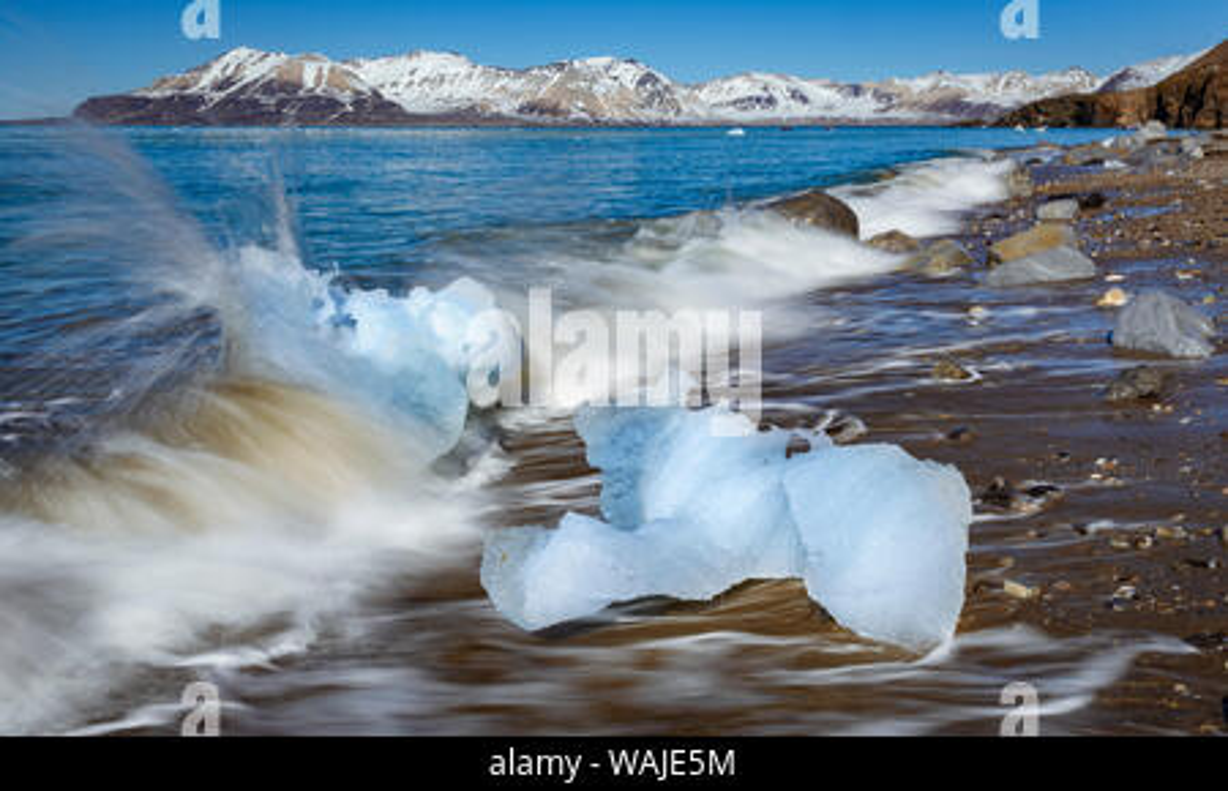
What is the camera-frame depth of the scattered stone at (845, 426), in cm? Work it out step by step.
Opposite edges: (817, 425), (867, 425)
True size parallel to the image plane ~ 21.1 cm
Size in the image = 867 - 817 = 50 px
Focal length ~ 940 px
Distance = focal length * true size / size in the image = 940 * 21.1 / 50 = 396.7 cm
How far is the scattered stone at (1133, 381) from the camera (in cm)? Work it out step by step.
Opposite edges: (1108, 384), (1167, 382)
True size parallel to the image plane ~ 25.0 cm
Size in the image = sqrt((1167 - 1108)**2 + (384 - 382)**2) = 59 px
Distance = focal length * true size / size in the image = 940 * 25.0 / 59 = 398.3 cm
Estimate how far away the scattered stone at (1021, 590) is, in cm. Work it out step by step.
Opposite edges: (1002, 582), (1039, 594)
True size parallel to the image plane ~ 9.9 cm
Size in the image = sqrt((1039 - 1002)**2 + (594 - 582)**2) = 39 px
Distance = focal length * true size / size in the image = 940 * 9.9 / 39 = 238.6 cm
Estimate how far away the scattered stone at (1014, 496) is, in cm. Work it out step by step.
Opposite edges: (978, 493), (1060, 496)
True size parallel to the image plane ~ 26.4 cm
Size in the image = sqrt((1060 - 978)**2 + (496 - 493)**2) = 82 px
Distance = focal length * true size / size in the image = 940 * 26.4 / 82 = 302.6 cm
